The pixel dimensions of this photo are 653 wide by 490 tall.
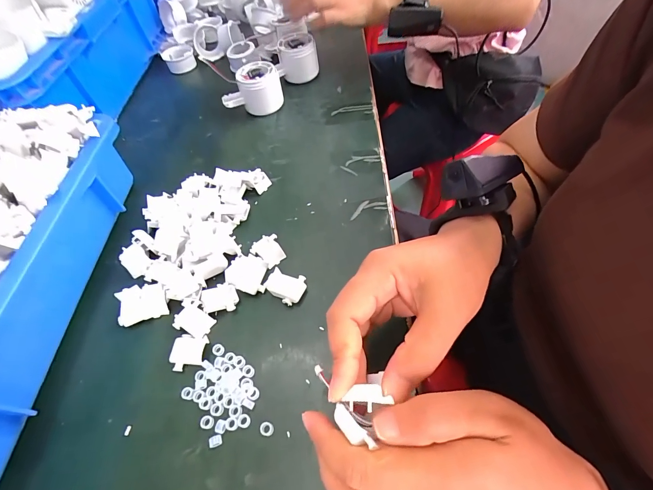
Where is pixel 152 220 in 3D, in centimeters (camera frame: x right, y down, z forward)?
(-18.9, -2.7, 35.2)

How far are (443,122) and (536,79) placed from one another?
0.626 ft

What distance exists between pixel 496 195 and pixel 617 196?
6.8cm

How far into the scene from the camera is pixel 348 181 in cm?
37.6

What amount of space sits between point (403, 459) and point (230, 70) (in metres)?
0.587

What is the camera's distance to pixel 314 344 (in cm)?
27.3

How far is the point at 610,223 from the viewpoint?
0.210 meters

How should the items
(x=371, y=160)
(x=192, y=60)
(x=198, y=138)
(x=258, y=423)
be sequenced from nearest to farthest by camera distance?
(x=258, y=423)
(x=371, y=160)
(x=198, y=138)
(x=192, y=60)

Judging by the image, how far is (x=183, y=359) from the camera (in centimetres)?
27.2

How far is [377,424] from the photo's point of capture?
16.1cm

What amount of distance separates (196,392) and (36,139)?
0.270 metres

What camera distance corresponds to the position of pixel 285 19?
0.531 metres

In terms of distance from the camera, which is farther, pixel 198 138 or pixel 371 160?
pixel 198 138

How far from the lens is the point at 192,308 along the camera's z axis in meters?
0.294

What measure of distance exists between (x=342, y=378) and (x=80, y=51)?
1.720 feet

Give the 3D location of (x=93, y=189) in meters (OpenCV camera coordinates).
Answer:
(-0.232, -0.055, 0.322)

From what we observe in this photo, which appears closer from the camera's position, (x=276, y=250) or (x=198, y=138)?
(x=276, y=250)

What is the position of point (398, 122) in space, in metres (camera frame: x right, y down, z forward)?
(0.178, -0.302, 0.800)

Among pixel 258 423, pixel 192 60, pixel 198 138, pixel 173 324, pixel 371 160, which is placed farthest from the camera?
pixel 192 60

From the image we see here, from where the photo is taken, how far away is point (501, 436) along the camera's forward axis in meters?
0.152

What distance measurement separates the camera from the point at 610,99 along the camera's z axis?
21.4 cm

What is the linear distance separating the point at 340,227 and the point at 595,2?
1.647 meters

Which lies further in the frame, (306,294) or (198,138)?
(198,138)
